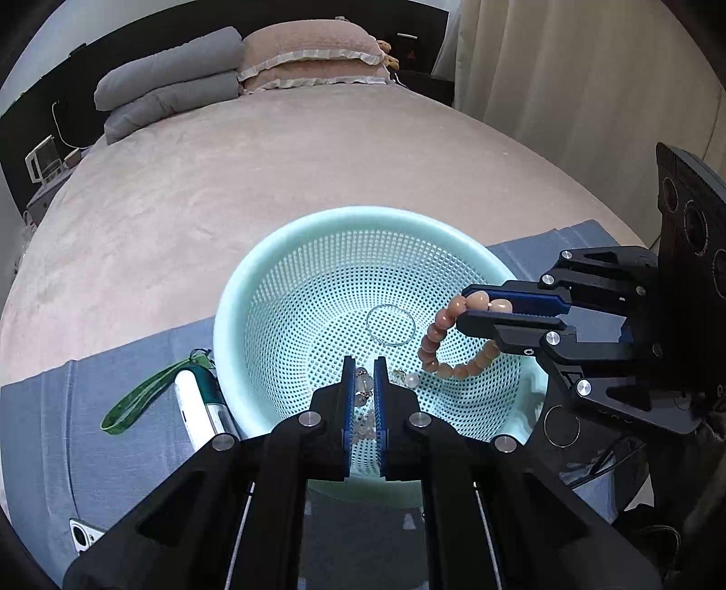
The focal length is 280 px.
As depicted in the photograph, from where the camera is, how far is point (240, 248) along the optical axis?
286 mm

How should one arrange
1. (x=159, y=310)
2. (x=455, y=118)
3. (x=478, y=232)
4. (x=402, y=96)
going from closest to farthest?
(x=159, y=310), (x=478, y=232), (x=455, y=118), (x=402, y=96)

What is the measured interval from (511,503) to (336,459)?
0.158ft

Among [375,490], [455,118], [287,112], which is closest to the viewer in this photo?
[375,490]

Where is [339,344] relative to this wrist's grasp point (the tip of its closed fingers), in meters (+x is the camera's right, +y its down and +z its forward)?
(-0.019, 0.005, 0.095)

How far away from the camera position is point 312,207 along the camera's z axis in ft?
1.12

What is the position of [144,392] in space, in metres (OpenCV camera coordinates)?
(-0.180, 0.080, 0.169)

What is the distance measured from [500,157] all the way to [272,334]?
0.64 m

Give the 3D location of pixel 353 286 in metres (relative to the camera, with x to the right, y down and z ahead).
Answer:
(-0.008, -0.008, 0.255)

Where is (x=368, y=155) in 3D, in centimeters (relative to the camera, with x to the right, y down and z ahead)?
(1.1, -24.9, 45.5)

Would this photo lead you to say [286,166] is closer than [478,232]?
No

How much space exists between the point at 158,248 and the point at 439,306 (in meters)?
0.34

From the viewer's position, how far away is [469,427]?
0.16 m

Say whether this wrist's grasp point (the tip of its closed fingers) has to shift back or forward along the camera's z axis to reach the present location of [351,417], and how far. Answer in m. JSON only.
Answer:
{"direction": "back", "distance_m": 0.047}

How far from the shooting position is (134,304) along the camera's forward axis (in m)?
0.23

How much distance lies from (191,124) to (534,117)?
1428 mm

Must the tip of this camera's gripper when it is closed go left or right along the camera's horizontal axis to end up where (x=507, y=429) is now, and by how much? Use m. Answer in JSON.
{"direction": "right", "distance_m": 0.082}

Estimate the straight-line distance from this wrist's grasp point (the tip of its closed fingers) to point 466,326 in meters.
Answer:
0.06

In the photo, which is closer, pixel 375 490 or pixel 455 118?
pixel 375 490

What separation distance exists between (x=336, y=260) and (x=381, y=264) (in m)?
0.04

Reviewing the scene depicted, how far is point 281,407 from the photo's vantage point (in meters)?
0.17

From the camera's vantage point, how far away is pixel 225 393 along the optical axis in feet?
0.38

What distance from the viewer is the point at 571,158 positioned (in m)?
0.88

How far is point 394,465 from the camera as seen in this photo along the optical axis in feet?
0.22

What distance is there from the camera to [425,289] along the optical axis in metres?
0.25

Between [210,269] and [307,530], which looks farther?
[210,269]

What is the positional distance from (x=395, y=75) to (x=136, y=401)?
1.56m
